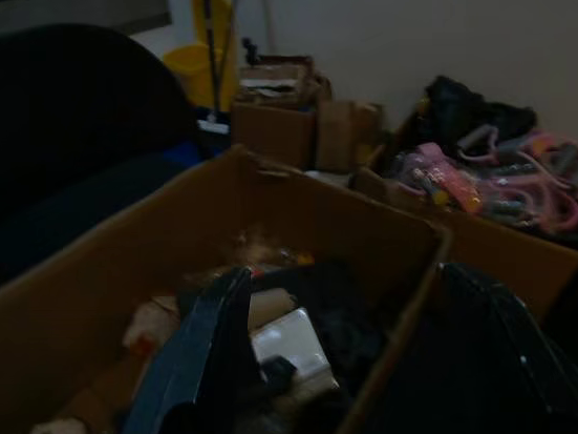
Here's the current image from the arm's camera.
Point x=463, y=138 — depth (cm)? 99.1
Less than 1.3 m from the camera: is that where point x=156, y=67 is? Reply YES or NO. YES
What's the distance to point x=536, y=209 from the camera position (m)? 0.856
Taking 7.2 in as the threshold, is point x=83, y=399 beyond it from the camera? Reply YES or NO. YES
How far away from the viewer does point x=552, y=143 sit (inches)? 36.9
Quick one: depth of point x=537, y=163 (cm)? 89.0
